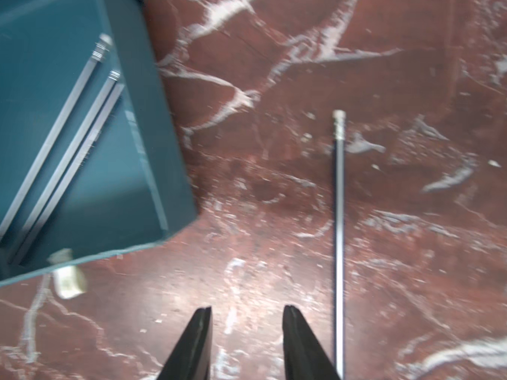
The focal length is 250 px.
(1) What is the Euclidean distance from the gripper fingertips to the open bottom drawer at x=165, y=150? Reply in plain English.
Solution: About 108mm.
